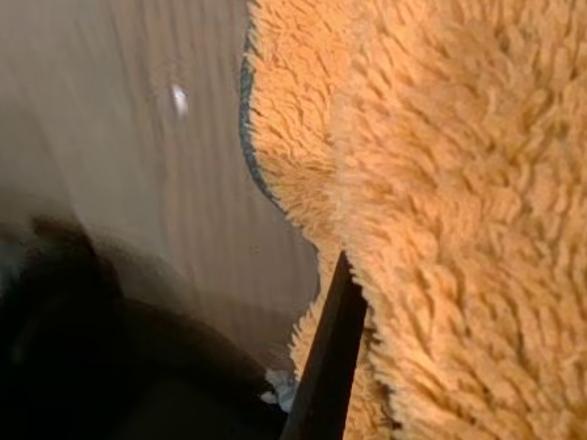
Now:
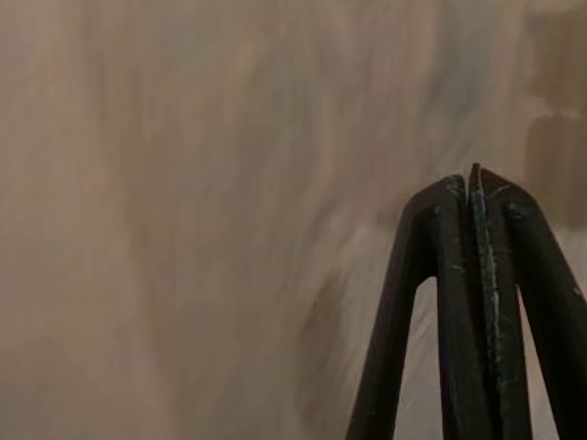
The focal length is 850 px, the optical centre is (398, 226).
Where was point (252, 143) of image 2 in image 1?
out of view
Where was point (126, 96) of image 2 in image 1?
out of view
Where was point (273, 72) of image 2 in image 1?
out of view
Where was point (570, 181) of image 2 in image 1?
out of view
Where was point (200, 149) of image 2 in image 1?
out of view
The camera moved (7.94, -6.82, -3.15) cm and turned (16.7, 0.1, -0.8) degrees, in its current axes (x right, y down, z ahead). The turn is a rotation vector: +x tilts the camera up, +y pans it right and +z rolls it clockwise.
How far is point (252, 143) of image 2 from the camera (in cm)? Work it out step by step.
Same point in image 1: out of view, so can't triangulate
Estimated depth ~ 31.7 cm
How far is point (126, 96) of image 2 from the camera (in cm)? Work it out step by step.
Same point in image 1: out of view, so can't triangulate
Estimated depth ~ 32.4 cm
